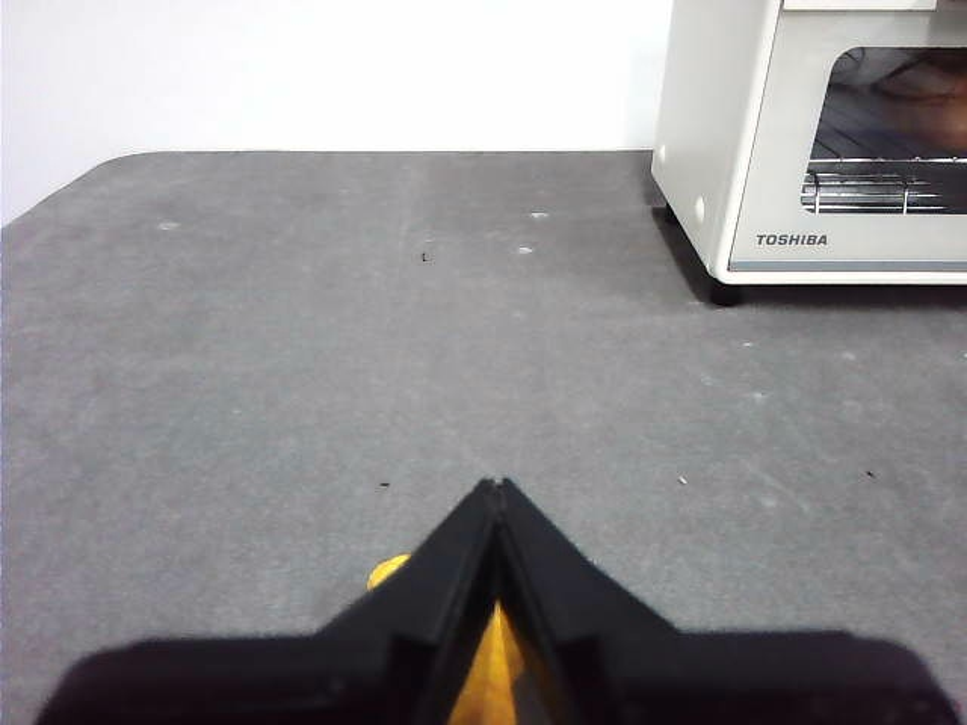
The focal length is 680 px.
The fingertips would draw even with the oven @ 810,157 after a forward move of 0.28 m.
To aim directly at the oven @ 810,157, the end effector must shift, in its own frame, up.
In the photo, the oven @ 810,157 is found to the right of the gripper.
